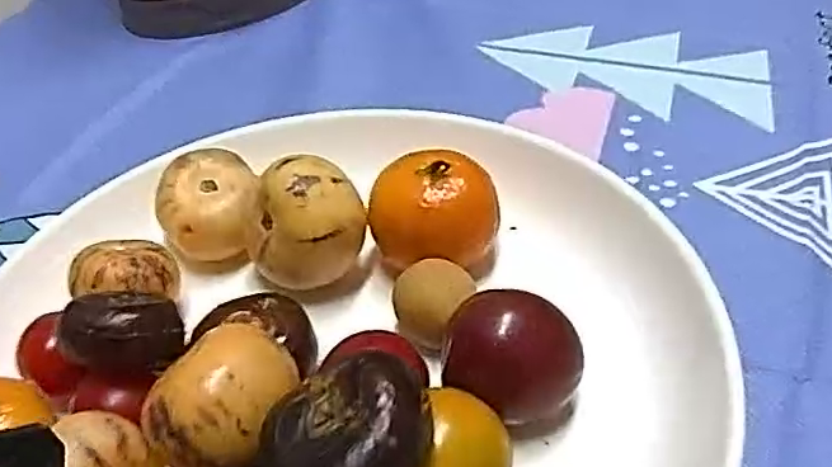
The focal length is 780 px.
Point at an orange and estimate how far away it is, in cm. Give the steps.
Position in the image: (429, 203)
Edge pixels: (369, 210), (499, 210)
Size in pixels = 499 - 369 = 130 px
Real size: about 4.4 cm
Depth = focal length * real size / size in pixels = 780 * 4.4 / 130 = 26.4 cm
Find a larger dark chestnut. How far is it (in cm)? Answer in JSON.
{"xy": [344, 443], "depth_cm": 16.6}
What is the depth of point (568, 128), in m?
0.360
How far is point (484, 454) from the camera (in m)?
0.186
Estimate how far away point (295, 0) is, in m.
0.505
